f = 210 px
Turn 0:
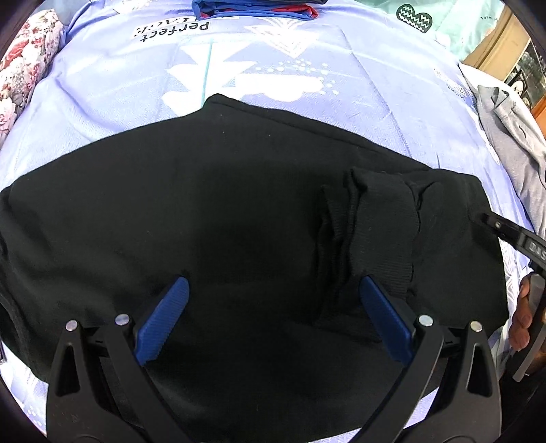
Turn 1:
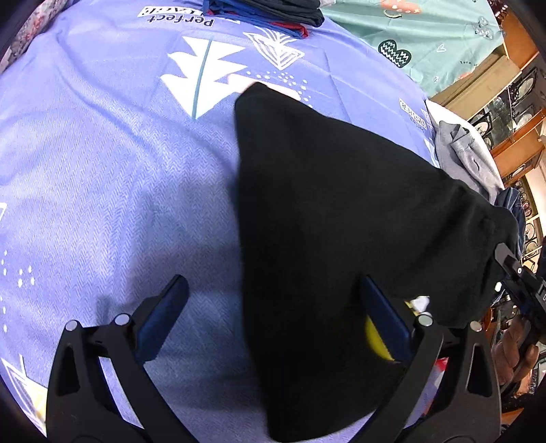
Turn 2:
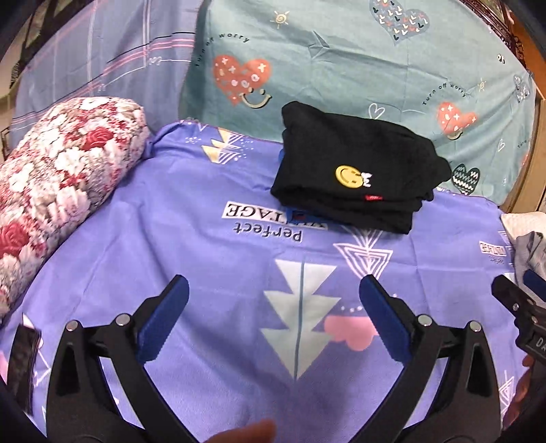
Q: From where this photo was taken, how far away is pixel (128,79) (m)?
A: roughly 0.371 m
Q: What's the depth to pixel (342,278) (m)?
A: roughly 0.254 m
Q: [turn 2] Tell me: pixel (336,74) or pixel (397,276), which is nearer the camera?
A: pixel (397,276)
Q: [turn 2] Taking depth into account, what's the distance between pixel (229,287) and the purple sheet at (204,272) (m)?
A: roughly 0.035 m
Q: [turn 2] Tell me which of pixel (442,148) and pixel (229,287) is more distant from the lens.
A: pixel (442,148)
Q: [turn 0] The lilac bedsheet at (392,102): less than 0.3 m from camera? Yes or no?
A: yes
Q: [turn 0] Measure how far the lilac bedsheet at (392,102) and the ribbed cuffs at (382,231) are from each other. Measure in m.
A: roughly 0.200 m
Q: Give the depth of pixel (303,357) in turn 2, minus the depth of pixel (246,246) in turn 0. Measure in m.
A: 0.048 m
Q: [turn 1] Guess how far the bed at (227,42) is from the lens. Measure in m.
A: roughly 0.208 m
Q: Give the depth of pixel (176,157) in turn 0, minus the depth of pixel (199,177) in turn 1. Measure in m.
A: -0.023 m
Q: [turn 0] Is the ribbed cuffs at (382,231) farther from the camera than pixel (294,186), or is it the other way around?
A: pixel (294,186)
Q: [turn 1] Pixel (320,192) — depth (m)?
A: roughly 0.139 m
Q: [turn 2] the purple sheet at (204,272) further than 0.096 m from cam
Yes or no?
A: yes
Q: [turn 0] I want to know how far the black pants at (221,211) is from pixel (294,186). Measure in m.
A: roughly 0.049 m
